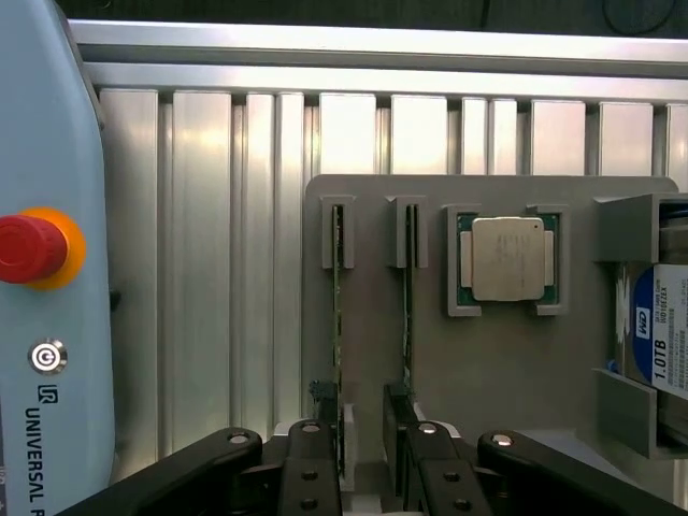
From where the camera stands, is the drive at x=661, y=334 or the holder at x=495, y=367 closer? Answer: The nearer one is the drive.
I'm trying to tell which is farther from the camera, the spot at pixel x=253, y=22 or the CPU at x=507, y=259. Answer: The more distant is the spot at pixel x=253, y=22.
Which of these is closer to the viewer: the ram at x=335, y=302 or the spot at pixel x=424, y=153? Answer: the ram at x=335, y=302
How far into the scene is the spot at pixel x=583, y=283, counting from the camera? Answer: Somewhere near 23.3 cm.
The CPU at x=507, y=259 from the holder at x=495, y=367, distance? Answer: They're about 6.1 cm apart.
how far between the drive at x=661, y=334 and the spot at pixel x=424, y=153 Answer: Roughly 14.6 cm.
